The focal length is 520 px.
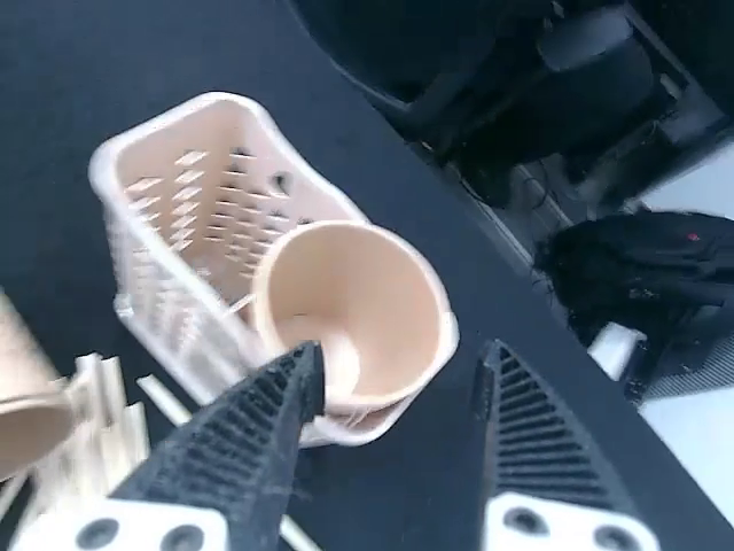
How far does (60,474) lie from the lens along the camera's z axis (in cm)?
28.2

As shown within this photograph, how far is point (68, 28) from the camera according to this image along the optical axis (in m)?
0.377

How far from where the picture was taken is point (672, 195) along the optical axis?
1.124m

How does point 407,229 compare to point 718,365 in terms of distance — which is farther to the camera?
point 718,365

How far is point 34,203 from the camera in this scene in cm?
32.5

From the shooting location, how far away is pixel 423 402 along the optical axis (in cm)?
37.3

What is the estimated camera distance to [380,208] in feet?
1.372

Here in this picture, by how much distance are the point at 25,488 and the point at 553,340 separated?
0.375m

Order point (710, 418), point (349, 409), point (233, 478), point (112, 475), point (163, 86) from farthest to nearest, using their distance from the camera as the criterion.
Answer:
point (710, 418)
point (163, 86)
point (112, 475)
point (349, 409)
point (233, 478)

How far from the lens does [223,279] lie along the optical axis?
346 millimetres

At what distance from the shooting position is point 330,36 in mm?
764

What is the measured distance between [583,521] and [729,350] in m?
0.939

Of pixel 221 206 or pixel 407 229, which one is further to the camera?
pixel 407 229

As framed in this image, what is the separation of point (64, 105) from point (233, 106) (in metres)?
0.186

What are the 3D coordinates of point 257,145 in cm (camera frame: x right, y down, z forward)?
(-5.1, -6.0, 25.5)

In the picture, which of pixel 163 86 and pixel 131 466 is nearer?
pixel 131 466

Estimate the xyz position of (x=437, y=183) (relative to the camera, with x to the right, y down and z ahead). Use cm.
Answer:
(6.6, -7.3, 44.7)

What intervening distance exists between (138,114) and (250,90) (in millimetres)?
89

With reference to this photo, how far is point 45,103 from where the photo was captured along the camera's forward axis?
349 mm

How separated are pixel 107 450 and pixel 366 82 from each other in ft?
2.150

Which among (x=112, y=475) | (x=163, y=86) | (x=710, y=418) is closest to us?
(x=112, y=475)

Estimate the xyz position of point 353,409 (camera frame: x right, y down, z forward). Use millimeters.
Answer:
(-3, 53, 196)
